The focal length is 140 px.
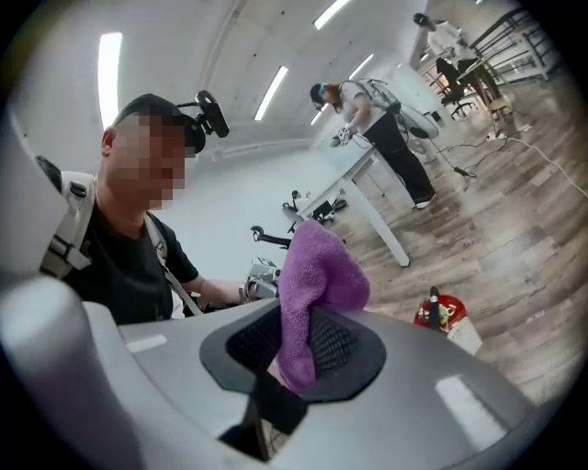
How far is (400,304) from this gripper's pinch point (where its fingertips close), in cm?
85.7

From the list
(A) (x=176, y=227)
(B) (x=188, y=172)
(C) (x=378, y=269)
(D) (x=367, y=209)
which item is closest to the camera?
(D) (x=367, y=209)

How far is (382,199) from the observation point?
1.952 m

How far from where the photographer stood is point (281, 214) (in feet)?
10.693

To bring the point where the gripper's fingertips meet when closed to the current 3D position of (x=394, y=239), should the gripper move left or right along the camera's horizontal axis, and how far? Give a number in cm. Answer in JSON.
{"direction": "right", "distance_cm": 61.5}

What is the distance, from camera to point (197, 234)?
81.28 inches

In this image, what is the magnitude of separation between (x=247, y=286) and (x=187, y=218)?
8.308ft

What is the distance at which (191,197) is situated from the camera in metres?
2.204

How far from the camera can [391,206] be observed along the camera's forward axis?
1563 mm

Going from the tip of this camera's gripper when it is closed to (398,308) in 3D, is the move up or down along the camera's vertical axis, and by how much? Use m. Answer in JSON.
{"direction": "down", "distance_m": 0.376}

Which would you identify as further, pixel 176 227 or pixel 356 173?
pixel 176 227

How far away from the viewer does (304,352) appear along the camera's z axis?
0.290 feet

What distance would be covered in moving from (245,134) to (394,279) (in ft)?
14.685

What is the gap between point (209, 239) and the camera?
7.038 ft

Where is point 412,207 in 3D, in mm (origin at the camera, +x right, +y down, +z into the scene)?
(1170, -242, 1168)

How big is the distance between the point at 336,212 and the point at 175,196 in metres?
3.695

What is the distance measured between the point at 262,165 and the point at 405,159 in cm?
350.3

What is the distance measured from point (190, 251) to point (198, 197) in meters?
1.049

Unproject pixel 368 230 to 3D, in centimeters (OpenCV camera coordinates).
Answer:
(87.9, -0.9, 159.1)

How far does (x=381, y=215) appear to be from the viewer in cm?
161.4

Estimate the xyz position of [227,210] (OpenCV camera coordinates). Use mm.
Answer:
(-1368, -413, 2542)

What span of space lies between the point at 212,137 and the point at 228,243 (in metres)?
2.333

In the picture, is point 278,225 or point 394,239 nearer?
point 394,239

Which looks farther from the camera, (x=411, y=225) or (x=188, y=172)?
(x=188, y=172)

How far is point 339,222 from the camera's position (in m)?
2.795

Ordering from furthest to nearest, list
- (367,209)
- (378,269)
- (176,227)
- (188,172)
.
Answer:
(188,172), (176,227), (378,269), (367,209)

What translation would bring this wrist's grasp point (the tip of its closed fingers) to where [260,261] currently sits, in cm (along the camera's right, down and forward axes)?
(-9.1, 2.6, 25.2)
